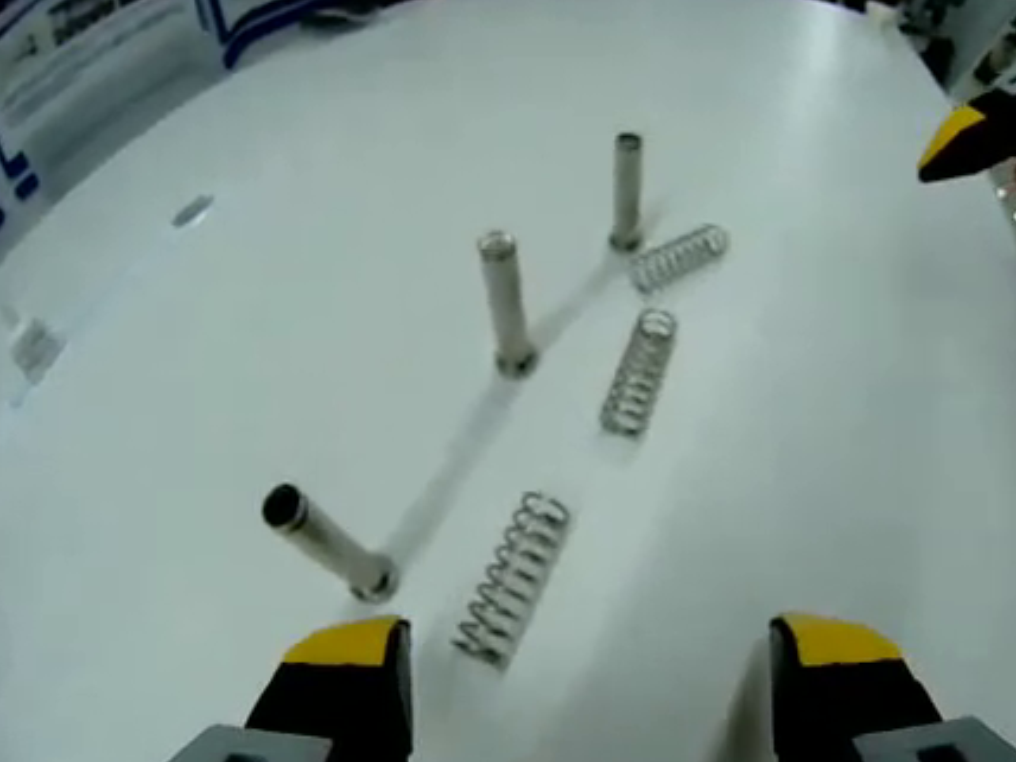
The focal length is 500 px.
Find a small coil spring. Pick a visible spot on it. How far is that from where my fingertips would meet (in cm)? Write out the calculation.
Where the fingertips would meet: pixel (597, 625), depth ~ 11.6 cm
Small coil spring: pixel (497, 613), depth ~ 13.5 cm
Ahead = object depth - fingertip depth = 13.5 - 11.6 = 1.9 cm
Right of the fingertips ~ -2.9 cm
Down from the fingertips ~ 0.7 cm
Distance = sqrt(ahead**2 + right**2 + down**2) = sqrt(1.9**2 + (-2.9)**2 + 0.7**2) = 3.5 cm
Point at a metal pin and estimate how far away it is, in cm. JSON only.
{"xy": [497, 248], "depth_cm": 14.7}
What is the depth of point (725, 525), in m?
0.151
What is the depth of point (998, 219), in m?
0.280
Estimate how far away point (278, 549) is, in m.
0.145
